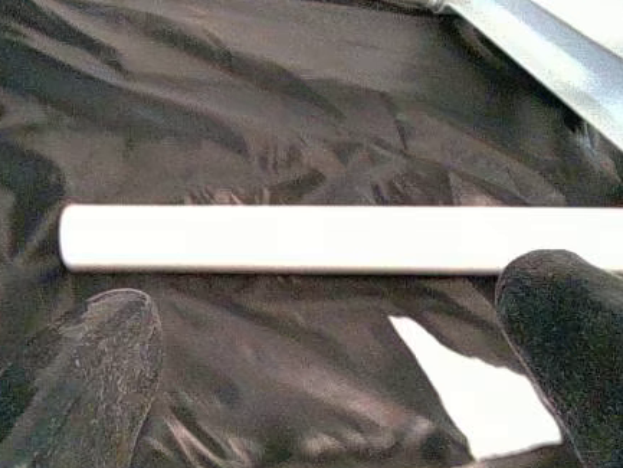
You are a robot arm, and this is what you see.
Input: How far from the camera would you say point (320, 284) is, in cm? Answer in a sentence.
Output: Along the camera's viewing axis, point (320, 284) is 27.5 cm out.
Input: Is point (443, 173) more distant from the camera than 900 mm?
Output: no
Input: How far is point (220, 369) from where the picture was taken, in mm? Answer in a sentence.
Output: From the viewpoint of this photo, point (220, 369) is 224 mm away.
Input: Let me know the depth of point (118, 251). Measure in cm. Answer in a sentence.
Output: Point (118, 251) is at a depth of 24.1 cm.
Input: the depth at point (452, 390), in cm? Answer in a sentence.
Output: The distance from the camera to point (452, 390) is 25.0 cm.
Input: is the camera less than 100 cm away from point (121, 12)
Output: yes
